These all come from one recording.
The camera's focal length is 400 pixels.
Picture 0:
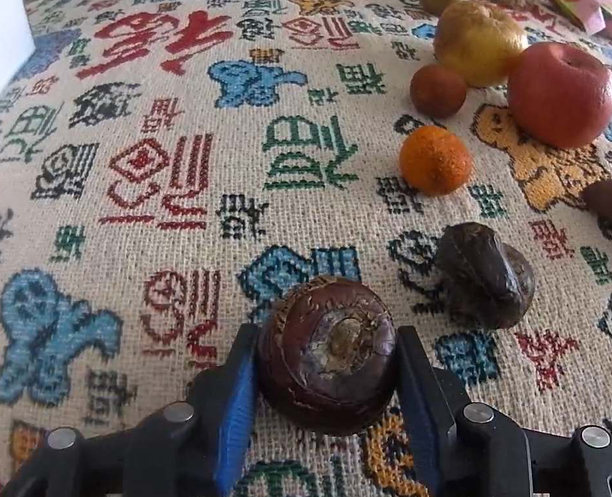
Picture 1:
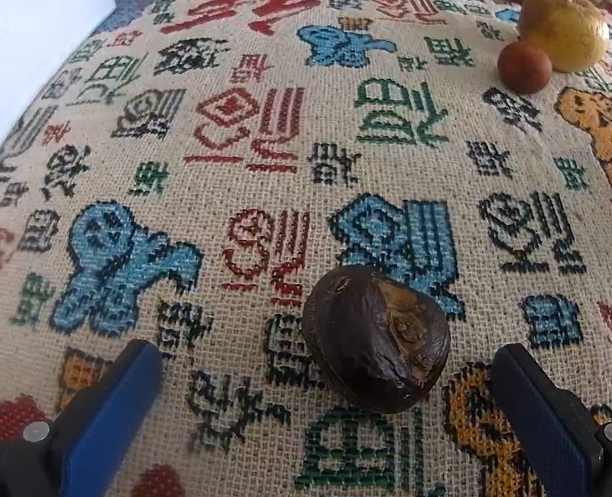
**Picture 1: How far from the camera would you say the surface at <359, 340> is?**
8.8 cm

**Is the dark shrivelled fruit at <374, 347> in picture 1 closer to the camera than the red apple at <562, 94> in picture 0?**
yes

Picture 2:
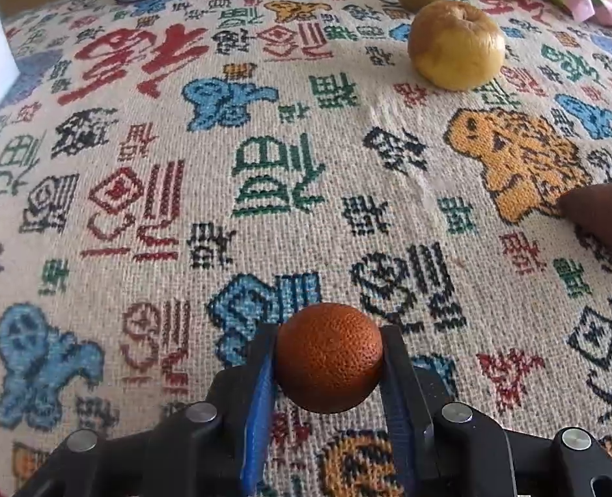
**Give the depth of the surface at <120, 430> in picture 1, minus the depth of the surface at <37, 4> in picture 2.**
-171.0 cm

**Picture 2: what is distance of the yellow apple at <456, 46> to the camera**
20.2 cm

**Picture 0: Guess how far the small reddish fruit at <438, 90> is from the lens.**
19.6 cm

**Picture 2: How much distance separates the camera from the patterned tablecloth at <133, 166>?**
19.9 cm

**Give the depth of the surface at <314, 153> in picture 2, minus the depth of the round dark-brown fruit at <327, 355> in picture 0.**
10.3 cm

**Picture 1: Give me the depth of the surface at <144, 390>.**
9.8 cm

